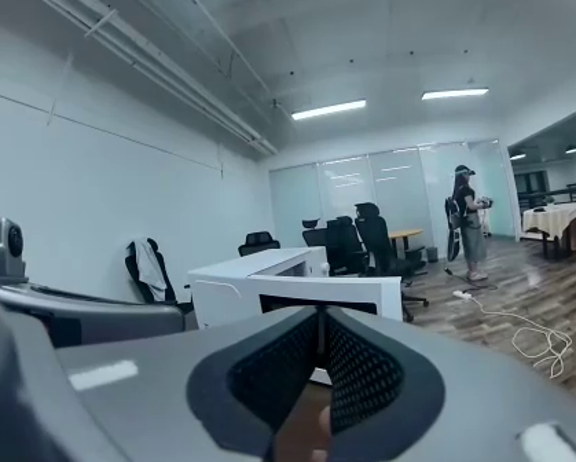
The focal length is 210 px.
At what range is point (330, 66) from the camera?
291.5 centimetres

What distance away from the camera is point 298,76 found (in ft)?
10.475

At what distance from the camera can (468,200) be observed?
6.716ft

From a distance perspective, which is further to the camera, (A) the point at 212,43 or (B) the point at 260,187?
(B) the point at 260,187

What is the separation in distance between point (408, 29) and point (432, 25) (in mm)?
383

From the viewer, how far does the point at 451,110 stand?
3182mm

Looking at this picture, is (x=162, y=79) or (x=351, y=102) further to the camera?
(x=351, y=102)

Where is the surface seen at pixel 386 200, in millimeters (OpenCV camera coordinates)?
(1971, -602, 3819)

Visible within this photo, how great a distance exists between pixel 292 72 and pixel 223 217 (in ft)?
9.098

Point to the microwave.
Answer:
(256,274)

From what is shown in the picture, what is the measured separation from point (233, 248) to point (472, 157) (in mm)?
5038

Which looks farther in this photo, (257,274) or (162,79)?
(162,79)

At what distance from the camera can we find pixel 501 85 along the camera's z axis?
7.328 feet

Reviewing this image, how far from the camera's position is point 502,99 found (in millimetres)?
2379

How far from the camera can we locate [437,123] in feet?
10.939

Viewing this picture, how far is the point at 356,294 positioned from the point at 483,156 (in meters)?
5.061

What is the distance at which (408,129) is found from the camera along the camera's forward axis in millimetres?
3576

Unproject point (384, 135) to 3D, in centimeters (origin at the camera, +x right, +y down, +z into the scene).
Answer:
(198.5, -200.4, 377.1)
